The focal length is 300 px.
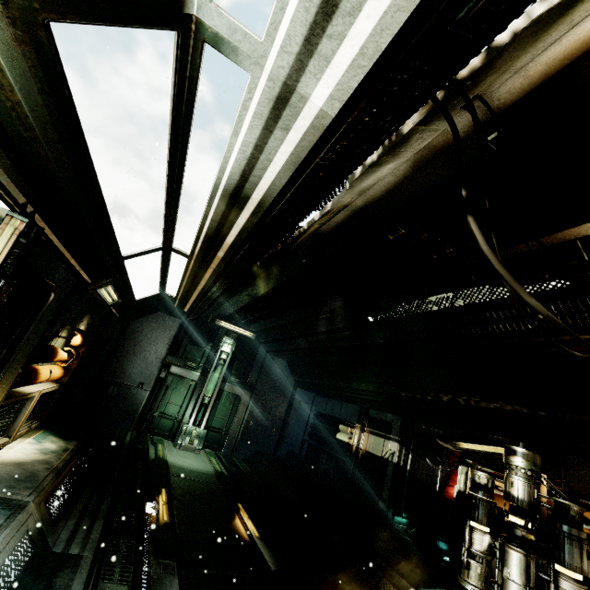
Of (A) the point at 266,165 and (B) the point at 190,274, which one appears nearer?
(A) the point at 266,165

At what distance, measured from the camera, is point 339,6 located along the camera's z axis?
1.33 metres

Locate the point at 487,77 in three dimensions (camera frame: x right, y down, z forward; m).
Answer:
(1.19, -1.35, 1.83)

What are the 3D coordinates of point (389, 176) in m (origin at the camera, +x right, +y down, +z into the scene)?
(0.94, -1.17, 2.92)

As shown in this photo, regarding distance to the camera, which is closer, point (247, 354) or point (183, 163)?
point (183, 163)

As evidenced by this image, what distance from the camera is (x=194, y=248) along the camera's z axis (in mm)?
4410

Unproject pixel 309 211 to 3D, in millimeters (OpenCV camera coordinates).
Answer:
(157, -918, 3246)

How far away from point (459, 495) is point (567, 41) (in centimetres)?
749

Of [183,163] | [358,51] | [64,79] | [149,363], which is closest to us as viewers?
[358,51]

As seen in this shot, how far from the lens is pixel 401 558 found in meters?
5.56

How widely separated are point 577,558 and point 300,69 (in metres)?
5.69

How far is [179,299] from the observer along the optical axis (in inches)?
315

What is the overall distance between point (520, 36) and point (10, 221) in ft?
11.7

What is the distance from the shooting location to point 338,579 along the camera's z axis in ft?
16.4

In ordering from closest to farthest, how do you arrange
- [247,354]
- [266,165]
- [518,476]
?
[266,165] < [518,476] < [247,354]

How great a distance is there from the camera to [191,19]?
1558 millimetres

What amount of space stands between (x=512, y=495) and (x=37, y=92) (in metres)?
6.46

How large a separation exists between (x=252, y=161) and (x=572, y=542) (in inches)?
218

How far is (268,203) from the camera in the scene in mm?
2826

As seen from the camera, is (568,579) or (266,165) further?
(568,579)

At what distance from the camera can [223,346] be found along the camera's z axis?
36.8 feet

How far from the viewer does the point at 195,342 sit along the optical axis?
11359 mm

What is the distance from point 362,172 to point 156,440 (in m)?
10.5
